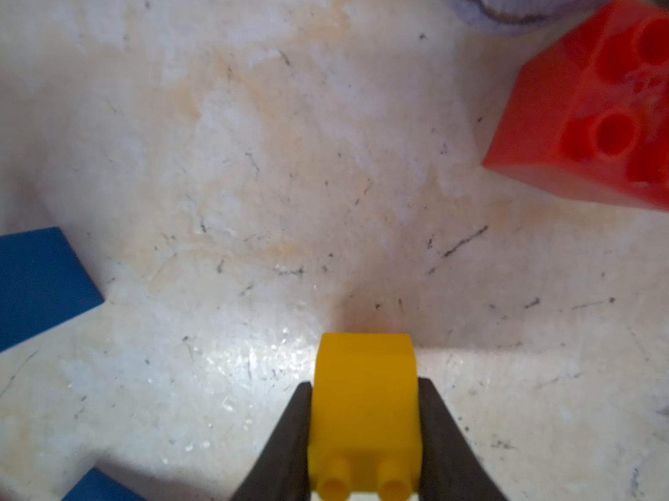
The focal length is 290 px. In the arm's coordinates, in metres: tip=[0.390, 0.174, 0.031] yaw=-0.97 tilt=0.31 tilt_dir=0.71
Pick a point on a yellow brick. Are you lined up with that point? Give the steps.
Yellow brick: at (365, 402)
Where the gripper would land: (362, 404)
Error right in the image ≈ 0.001 m
Error up in the image ≈ 0.009 m
Image right, in the arm's axes = (cos(yaw), sin(yaw)) = (cos(-0.97), sin(-0.97)) = (0.565, -0.825)
Image up, in the arm's axes = (-sin(yaw), cos(yaw)) = (0.825, 0.565)
Move = error right * image right + error up * image up = 0.001 * (0.565, -0.825) + 0.009 * (0.825, 0.565) = (0.008, 0.004) m
Target = tip + move = (0.390, 0.174) + (0.008, 0.004) = (0.398, 0.178) m
Length of the move = sqrt(0.008^2 + 0.004^2) = 0.009 m
Lined up (within 0.02 m)? 0.009 < 0.02, so yes
